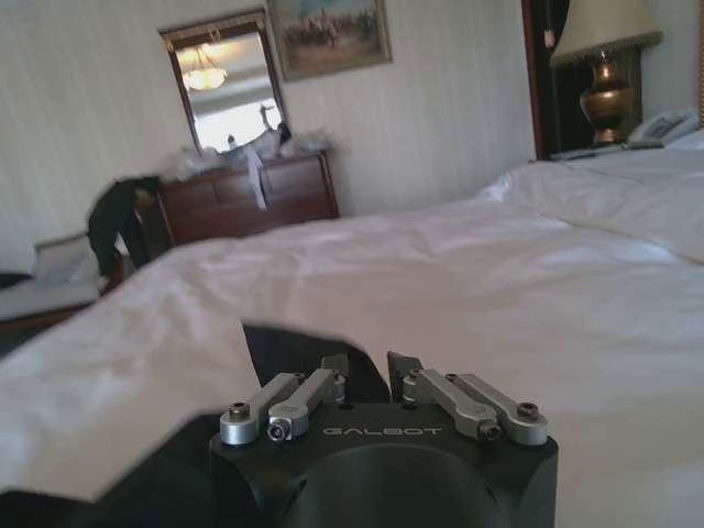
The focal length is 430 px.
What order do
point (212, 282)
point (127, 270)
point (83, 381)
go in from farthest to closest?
point (127, 270) > point (212, 282) > point (83, 381)

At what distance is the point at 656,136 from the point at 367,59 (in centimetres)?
203.6

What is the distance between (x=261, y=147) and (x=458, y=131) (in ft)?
4.882

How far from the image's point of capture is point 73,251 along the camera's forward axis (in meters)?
3.163

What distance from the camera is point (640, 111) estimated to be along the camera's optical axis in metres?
2.073

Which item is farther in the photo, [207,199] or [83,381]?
[207,199]

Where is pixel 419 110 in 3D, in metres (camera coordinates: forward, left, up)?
(3.206, -0.538, 1.167)

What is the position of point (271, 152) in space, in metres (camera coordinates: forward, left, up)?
(2.833, 0.501, 0.754)

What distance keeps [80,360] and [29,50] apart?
346.3 cm

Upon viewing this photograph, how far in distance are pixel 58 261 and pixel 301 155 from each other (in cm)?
201.8

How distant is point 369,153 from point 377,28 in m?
0.872

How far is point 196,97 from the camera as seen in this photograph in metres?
3.081

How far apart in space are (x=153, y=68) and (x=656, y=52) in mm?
3043

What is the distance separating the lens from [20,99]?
121.56 inches

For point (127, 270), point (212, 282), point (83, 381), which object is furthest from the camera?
point (127, 270)

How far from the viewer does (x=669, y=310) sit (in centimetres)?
41.3

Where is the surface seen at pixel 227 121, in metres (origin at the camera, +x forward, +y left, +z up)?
(3.132, 0.877, 1.061)

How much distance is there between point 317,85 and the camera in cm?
313.3

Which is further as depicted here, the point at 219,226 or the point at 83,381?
the point at 219,226

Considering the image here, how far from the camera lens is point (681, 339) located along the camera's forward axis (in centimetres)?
36.6

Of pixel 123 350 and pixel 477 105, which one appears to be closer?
pixel 123 350

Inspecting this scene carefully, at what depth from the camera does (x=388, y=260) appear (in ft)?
2.810

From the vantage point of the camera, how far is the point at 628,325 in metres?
0.405
